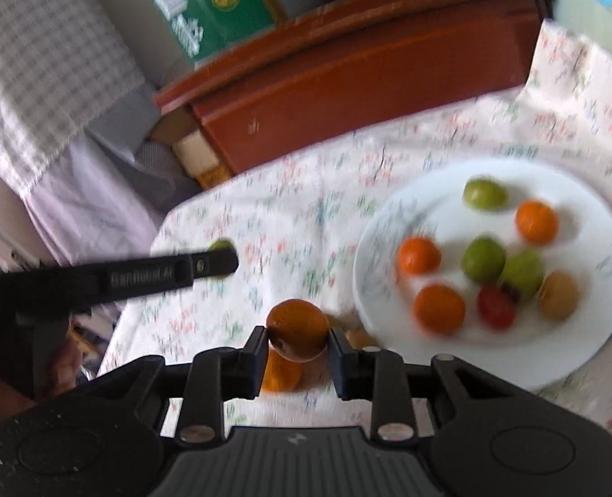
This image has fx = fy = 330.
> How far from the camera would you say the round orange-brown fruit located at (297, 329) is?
Somewhere near 138 millimetres.
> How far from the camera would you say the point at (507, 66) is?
Somewhere near 293 millimetres.
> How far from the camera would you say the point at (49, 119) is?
Somewhere near 437 millimetres.
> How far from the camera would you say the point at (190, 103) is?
Somewhere near 374 millimetres.
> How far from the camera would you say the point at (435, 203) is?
Somewhere near 269 millimetres.
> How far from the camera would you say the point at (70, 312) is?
Somewhere near 100 millimetres.
